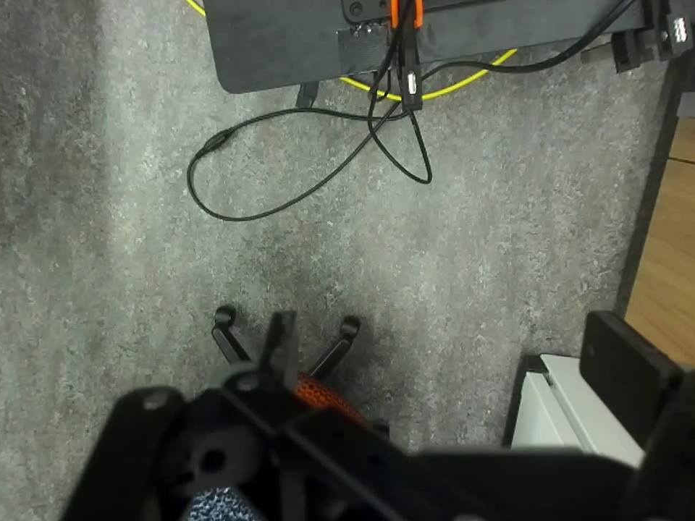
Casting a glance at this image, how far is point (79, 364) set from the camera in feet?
5.552

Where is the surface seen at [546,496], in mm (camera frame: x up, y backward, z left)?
(-38, -86, -32)

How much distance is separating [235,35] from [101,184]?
1124 millimetres

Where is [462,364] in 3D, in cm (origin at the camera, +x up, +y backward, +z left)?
(-28.8, -147.8, -31.9)

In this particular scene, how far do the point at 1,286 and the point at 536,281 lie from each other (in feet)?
5.261

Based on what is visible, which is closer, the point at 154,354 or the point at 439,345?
the point at 439,345

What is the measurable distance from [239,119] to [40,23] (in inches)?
23.37

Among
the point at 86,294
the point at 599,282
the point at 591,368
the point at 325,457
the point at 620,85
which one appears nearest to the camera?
the point at 325,457

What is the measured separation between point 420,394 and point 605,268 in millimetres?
597

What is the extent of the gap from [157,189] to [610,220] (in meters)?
1.190

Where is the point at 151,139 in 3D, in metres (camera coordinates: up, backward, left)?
(0.331, -1.435, 0.535)

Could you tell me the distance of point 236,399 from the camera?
11.0 cm

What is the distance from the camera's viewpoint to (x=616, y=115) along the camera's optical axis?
1.246 meters

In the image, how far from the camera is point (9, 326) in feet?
5.545

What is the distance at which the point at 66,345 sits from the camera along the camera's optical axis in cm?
167.8

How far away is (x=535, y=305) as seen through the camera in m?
1.400

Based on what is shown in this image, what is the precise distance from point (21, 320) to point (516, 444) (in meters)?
1.538

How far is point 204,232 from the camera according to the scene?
4.881 feet

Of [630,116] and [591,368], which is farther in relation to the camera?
[630,116]

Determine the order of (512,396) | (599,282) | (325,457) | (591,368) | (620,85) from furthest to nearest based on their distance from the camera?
1. (512,396)
2. (599,282)
3. (620,85)
4. (591,368)
5. (325,457)

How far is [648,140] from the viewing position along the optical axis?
125.3cm

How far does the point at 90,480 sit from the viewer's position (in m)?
0.086
